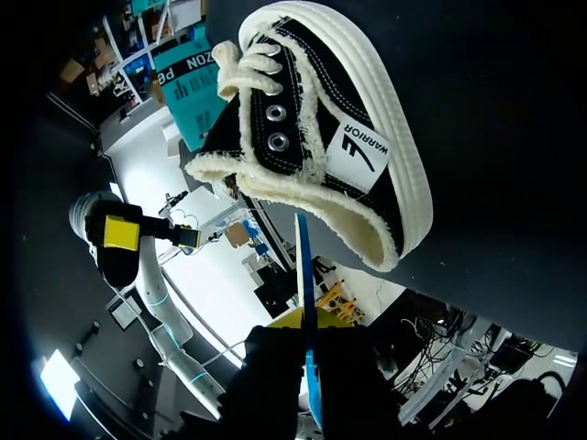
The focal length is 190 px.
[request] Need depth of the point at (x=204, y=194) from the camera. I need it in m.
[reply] 2.73
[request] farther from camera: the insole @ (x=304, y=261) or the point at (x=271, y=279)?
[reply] point at (x=271, y=279)
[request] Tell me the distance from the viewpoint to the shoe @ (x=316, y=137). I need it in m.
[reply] 0.09
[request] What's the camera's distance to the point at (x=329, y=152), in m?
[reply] 0.10
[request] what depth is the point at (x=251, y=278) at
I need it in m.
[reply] 3.26
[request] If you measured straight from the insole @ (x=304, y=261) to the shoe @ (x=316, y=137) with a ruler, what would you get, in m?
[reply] 0.07
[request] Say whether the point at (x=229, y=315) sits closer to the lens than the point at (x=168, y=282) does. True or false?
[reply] false
